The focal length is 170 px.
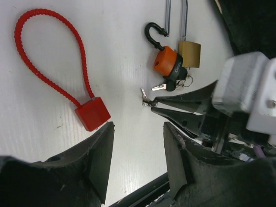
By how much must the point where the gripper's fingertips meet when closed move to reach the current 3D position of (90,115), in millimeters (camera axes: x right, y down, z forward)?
(-56, -5, 47)

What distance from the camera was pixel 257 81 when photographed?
9.9 centimetres

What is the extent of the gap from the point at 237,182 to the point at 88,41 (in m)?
0.203

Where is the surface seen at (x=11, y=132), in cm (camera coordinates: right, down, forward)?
(-12.9, 3.0, 16.6)

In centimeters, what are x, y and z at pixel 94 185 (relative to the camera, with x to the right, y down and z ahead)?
(-2.3, 4.1, 8.4)

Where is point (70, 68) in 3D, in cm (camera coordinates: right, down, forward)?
(-8.1, -4.0, 19.1)

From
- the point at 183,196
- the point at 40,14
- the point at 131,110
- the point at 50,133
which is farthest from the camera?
the point at 131,110

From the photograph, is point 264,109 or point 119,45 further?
point 119,45

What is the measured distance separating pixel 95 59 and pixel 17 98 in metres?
0.093

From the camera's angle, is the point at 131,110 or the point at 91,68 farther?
the point at 131,110

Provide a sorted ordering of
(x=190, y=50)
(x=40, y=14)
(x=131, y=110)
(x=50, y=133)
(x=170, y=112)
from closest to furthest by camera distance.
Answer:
1. (x=40, y=14)
2. (x=50, y=133)
3. (x=170, y=112)
4. (x=131, y=110)
5. (x=190, y=50)

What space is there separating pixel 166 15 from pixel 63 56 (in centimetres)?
17.8

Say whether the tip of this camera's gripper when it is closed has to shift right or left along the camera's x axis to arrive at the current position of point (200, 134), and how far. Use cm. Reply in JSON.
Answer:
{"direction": "right", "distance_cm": 6.0}

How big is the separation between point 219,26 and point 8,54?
1.302ft

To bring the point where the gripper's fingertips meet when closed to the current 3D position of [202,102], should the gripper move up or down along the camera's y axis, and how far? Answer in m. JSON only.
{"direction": "up", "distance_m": 0.020}

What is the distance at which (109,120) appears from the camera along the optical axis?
0.237 meters

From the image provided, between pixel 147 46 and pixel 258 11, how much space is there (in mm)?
224

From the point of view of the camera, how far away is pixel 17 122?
0.550 ft

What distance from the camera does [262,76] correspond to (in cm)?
9.8

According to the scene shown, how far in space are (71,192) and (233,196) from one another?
2.05 inches

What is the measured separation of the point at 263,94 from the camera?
96 mm

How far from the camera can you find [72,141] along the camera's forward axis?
0.680 feet

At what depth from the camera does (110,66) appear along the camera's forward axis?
0.733ft

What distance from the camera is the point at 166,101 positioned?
0.803 feet

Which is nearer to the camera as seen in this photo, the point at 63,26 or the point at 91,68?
the point at 63,26

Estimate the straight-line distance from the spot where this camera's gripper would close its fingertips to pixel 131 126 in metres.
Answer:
0.116

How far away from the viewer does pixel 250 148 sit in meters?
0.173
